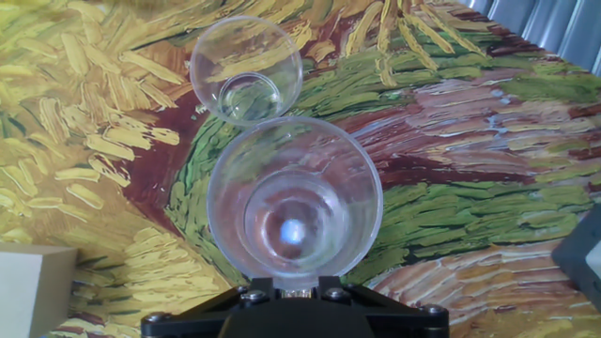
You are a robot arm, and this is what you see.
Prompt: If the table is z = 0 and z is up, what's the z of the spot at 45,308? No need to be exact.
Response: Roughly 40 millimeters

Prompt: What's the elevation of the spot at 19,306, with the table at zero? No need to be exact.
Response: Roughly 59 millimeters

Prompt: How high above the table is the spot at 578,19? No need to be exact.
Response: Roughly 0 millimeters

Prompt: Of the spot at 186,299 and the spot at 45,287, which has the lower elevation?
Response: The spot at 186,299

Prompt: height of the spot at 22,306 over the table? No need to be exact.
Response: Roughly 59 millimeters

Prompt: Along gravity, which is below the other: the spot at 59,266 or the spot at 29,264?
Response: The spot at 59,266

